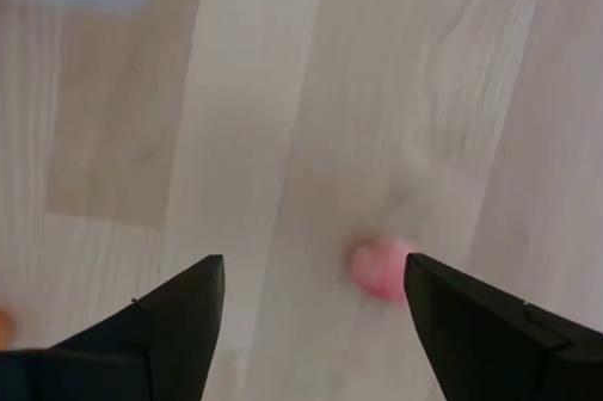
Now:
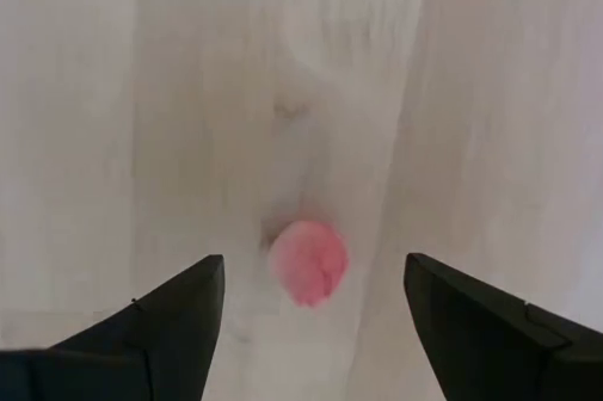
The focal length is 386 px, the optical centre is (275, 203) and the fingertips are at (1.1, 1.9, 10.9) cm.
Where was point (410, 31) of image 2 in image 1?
[494, 142]
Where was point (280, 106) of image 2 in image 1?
[391, 189]
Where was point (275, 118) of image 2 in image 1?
[388, 197]
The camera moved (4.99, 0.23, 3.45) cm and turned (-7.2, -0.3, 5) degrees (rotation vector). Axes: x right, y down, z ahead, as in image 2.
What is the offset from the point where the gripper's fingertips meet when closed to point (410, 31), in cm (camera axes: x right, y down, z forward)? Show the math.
Match in image 1: (494, 142)
Lens distortion: small
Without the rotation = (494, 142) rotated by (7.2, 0.3, -5) degrees = (495, 71)
Shift in x = 495 - 410 = 85 px
Pixels from centre = 495 - 275 = 220 px
Depth = (focal length * move right - pixels from centre * move ahead) / shift = (386 * 4.99 - 220 * 3.45) / 85 = (1926.14 - 759) / 85 = 1167.14 / 85 = 13.7 cm
Right of the camera = (x - centre x) * depth / focal length = (410 - 275) * 13.7 / 386 = 4.8 cm
Down from the camera = (y - centre y) * depth / focal length = (31 - 203) * 13.7 / 386 = -6.1 cm
Offset = (right, down, depth) - fingertips = (4.8, -6.1, 13.7) - (1.1, 1.9, 10.9) = (3.7, -8.0, 2.8) cm
Is that point where the fingertips would close? no
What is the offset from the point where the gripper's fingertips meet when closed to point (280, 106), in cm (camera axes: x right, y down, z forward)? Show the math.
Match in image 1: (391, 189)
Lens distortion: small
Without the rotation = (391, 189) rotated by (7.2, 0.3, -5) degrees = (391, 130)
Shift in x = 391 - 280 = 111 px
Pixels from centre = 391 - 275 = 116 px
Depth = (focal length * move right - pixels from centre * move ahead) / shift = (386 * 4.99 - 116 * 3.45) / 111 = (1926.14 - 400.2) / 111 = 1525.94 / 111 = 13.7 cm
Right of the camera = (x - centre x) * depth / focal length = (280 - 275) * 13.7 / 386 = 0.2 cm
Down from the camera = (y - centre y) * depth / focal length = (106 - 203) * 13.7 / 386 = -3.4 cm
Offset = (right, down, depth) - fingertips = (0.2, -3.4, 13.7) - (1.1, 1.9, 10.9) = (-0.9, -5.3, 2.8) cm
Is that point where the fingertips would close? no
